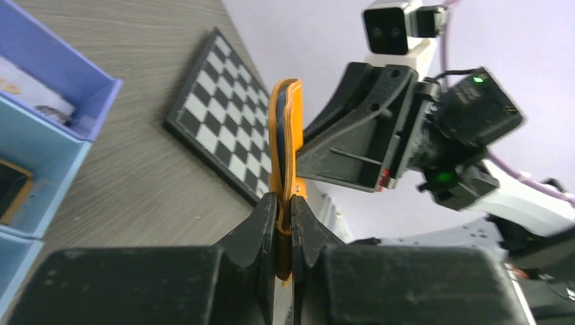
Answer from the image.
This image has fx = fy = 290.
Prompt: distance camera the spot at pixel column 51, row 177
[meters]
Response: 0.202 meters.

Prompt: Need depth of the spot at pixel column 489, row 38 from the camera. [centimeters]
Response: 63.8 centimeters.

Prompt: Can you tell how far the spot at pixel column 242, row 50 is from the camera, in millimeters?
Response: 732 millimeters.

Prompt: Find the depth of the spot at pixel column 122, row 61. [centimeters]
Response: 36.8 centimeters.

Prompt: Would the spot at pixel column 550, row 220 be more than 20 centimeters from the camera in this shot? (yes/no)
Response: Yes.

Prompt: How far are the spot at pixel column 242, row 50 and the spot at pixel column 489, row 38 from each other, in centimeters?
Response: 56.7 centimeters.

